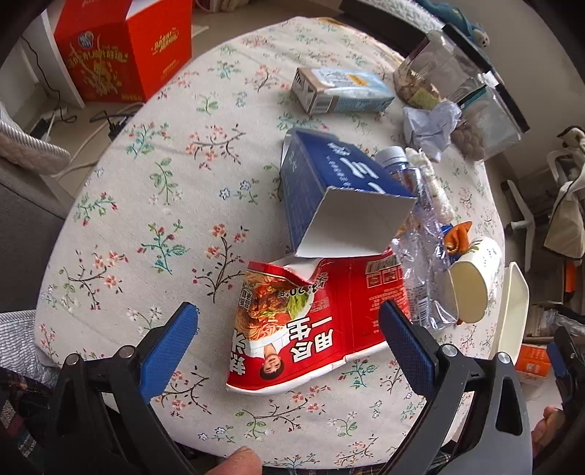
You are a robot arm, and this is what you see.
In this photo, of the point at (312, 399) and the point at (286, 103), the one closer to the camera is the point at (312, 399).
Seen from the camera, the point at (361, 415) lies further off than the point at (314, 365) by about 3.0 centimeters.
The scene depth at the point at (118, 330) is 12.8 centimeters.
The actual distance between the point at (312, 399) and the point at (127, 288) is close to 17.5 centimeters.
Measured from the camera, the point at (340, 266) is 14.1 centimeters away.
The distance between the camera and the point at (127, 288) comes out to 13.7 centimeters.
Straight-line distance, the point at (361, 415) to the point at (118, 330): 23.0 centimeters.
